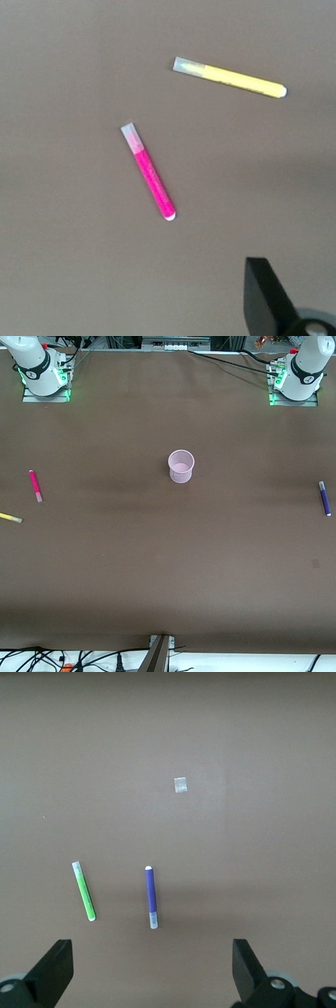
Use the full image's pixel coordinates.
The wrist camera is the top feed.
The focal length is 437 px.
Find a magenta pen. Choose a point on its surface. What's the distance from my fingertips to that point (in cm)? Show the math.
Where the fingertips would meet: pixel (121, 267), depth ~ 16.4 cm
Magenta pen: pixel (148, 172), depth ~ 53.2 cm
Forward = object depth - fingertip depth = 53.2 - 16.4 = 36.8 cm
Right of the fingertips ~ 1.0 cm
Down from the fingertips ~ 1.7 cm
Total distance = sqrt(forward**2 + right**2 + down**2) = sqrt(36.8**2 + 1.0**2 + 1.7**2) = 36.9 cm
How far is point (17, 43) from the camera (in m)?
0.512
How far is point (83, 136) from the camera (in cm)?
53.4
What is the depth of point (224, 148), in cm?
52.5
